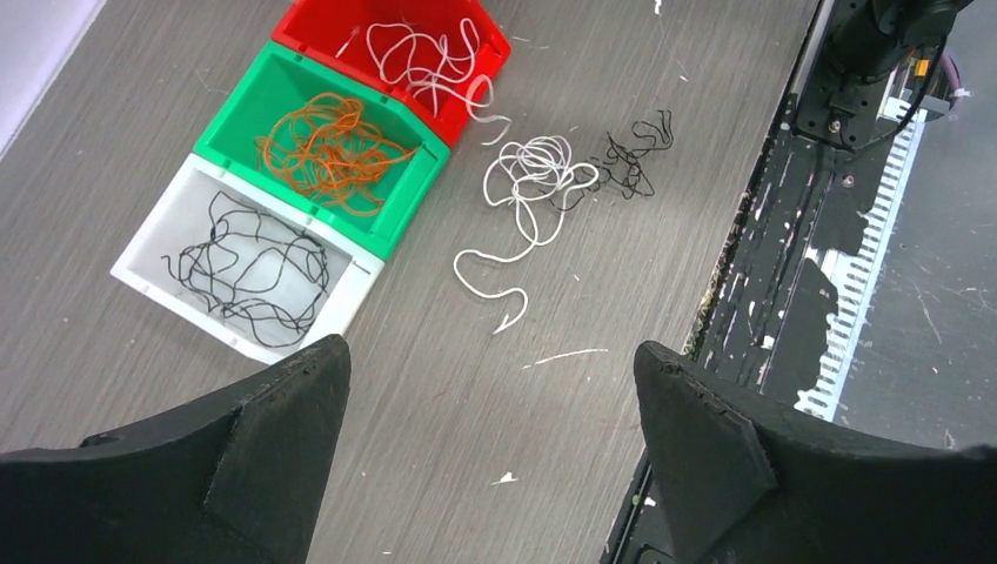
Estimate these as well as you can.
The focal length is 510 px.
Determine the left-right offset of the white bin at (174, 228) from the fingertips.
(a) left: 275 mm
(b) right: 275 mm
(a) left: 275 mm
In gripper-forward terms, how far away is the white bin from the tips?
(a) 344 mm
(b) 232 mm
(b) 232 mm
